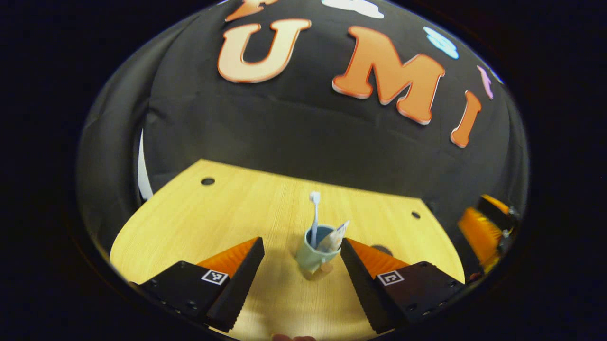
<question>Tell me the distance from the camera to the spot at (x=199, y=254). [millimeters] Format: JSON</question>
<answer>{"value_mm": 232}</answer>
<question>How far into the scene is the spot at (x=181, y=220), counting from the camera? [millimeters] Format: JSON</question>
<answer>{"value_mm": 292}</answer>
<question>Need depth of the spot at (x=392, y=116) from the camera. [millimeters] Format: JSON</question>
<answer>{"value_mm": 396}</answer>
